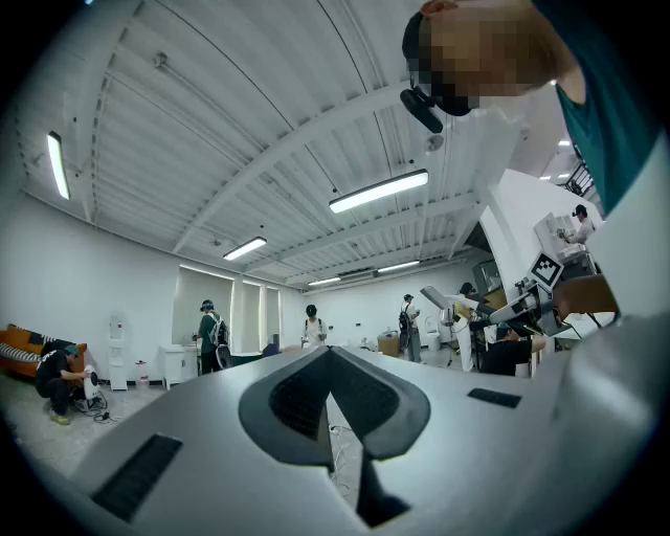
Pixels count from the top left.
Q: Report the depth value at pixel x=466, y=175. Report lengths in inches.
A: 65.2 in.
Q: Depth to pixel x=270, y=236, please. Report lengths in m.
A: 2.867 m.
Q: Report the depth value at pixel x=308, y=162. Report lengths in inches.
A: 59.7 in.
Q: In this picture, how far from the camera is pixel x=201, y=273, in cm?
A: 322.4 cm.
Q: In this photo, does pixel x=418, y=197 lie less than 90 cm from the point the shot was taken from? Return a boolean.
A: False
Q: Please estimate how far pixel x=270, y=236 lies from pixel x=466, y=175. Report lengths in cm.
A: 339.2 cm.
